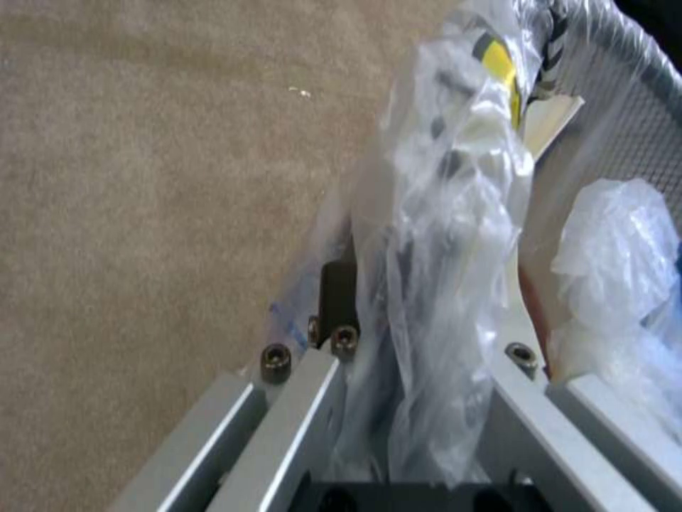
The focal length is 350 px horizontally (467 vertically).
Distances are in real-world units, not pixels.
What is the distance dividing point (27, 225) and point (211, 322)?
7.99 inches

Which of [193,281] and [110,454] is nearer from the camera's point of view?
[110,454]

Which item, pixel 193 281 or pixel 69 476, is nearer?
pixel 69 476

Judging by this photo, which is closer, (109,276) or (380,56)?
(109,276)

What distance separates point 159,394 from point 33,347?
0.387 feet

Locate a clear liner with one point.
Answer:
(440,235)

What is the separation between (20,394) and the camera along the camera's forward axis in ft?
1.035

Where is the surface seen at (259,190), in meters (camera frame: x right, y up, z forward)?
(-0.116, 0.070, 0.503)

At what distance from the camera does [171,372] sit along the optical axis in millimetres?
373

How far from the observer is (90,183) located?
40.7cm

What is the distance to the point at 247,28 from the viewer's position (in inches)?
24.11

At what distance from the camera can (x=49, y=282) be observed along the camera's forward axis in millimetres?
355

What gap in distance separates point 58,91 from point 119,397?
0.303 meters

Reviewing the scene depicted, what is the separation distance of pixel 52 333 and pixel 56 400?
5.0cm

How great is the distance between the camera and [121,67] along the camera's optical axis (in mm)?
480

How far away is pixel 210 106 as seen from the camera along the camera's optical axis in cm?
52.0

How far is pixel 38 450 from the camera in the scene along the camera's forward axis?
307 millimetres

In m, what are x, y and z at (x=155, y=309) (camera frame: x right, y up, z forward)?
(-0.207, -0.046, 0.388)
